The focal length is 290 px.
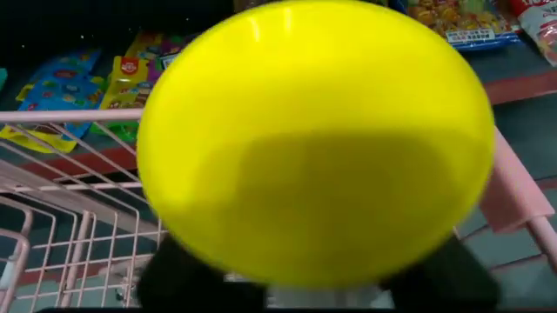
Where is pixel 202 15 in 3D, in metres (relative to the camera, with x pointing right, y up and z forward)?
(-0.148, 0.281, 0.547)

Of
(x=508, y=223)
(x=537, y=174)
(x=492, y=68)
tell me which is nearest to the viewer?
(x=508, y=223)

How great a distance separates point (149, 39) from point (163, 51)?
51 mm

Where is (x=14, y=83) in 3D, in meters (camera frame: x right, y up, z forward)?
(-0.499, 0.144, 0.528)

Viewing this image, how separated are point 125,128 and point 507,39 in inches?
23.46

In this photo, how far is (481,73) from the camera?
0.434 metres

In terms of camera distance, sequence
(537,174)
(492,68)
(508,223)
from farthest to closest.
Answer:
1. (537,174)
2. (492,68)
3. (508,223)

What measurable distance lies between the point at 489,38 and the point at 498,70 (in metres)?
0.051

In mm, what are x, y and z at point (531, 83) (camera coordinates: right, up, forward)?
(385, 115, 428)

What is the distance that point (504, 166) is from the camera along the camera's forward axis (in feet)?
0.438

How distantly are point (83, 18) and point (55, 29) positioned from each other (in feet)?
0.189

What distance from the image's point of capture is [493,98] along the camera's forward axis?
0.438 m

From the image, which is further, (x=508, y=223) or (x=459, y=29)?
(x=459, y=29)

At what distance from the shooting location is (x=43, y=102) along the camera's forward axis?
0.443 m

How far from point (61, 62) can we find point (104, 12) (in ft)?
0.390

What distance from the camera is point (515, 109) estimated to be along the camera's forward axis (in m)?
0.880

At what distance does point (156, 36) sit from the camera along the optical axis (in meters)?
0.537

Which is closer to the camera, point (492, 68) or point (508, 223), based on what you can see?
point (508, 223)

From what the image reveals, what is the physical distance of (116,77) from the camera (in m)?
0.465

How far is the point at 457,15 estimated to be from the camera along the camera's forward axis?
1.533 feet

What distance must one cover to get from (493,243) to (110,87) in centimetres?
97.3

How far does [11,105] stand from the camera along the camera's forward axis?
1.626 ft
